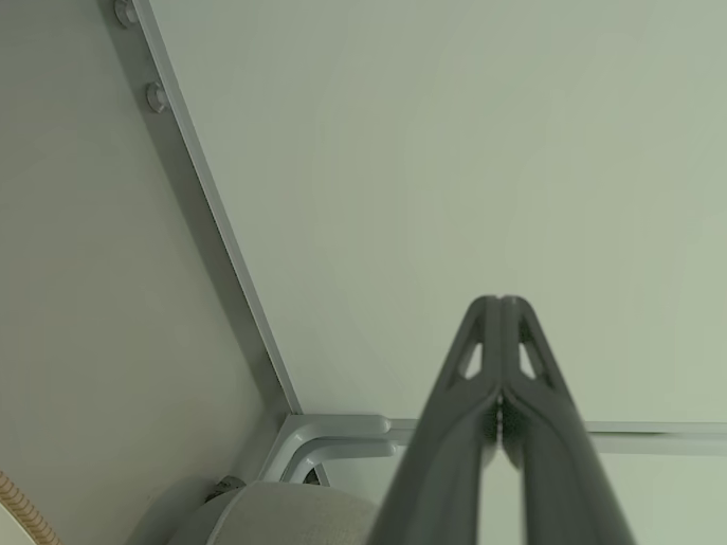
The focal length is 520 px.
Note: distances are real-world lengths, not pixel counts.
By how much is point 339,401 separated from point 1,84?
1.959 ft

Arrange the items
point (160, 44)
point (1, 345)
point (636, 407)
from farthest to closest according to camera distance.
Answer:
point (636, 407)
point (160, 44)
point (1, 345)

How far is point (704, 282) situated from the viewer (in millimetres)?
598

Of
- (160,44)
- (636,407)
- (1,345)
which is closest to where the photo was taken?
(1,345)

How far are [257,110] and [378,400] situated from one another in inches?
19.09

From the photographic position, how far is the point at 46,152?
1.913 feet

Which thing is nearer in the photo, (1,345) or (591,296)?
(1,345)

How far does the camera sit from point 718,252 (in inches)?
22.43

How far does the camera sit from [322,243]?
0.72 metres

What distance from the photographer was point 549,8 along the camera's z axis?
1.614 feet

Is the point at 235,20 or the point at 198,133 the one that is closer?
the point at 235,20

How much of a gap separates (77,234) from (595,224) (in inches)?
22.85

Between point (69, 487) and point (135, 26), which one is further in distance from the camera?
point (135, 26)

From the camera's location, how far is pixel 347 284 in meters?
0.75

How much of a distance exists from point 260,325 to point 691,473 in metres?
0.76

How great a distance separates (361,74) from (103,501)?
54.6 cm

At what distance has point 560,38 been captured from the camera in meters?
0.50

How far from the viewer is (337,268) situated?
0.74 m

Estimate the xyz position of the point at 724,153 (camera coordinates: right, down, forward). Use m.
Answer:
(0.397, -0.135, 0.506)

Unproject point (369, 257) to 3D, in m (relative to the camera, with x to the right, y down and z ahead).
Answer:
(0.010, -0.020, 0.720)

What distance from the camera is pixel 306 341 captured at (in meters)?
0.83

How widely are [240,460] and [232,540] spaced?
9.63 inches

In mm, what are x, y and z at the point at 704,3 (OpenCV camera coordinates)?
(322, -262, 439)
